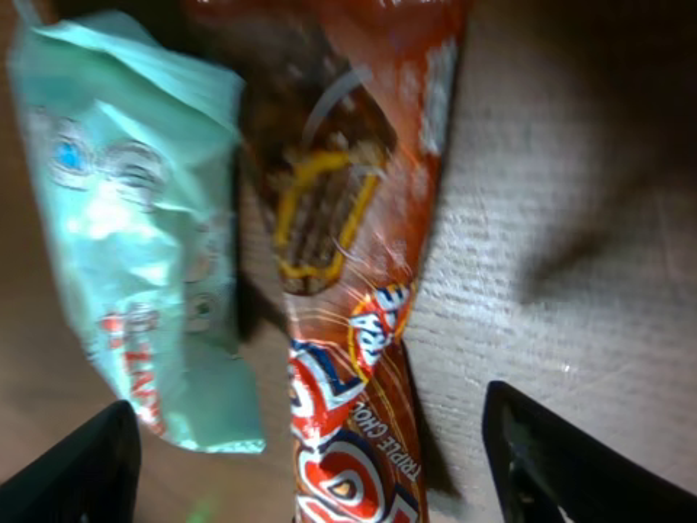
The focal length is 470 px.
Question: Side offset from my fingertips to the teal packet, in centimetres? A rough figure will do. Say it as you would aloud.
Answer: Three centimetres left

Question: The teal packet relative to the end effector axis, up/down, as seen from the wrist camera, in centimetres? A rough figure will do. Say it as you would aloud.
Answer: Six centimetres up

